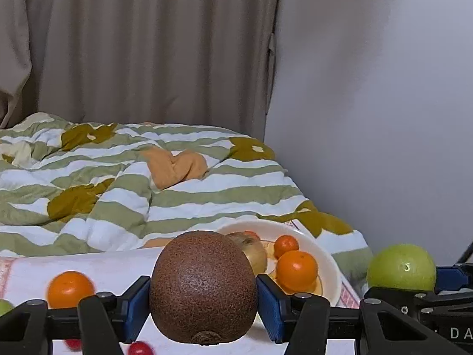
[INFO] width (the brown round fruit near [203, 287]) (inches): 1.8
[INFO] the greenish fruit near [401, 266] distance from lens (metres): 0.183
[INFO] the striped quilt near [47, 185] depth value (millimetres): 854
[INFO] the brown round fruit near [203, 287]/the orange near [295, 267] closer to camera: brown round fruit
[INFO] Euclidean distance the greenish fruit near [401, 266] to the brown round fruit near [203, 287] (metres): 0.144
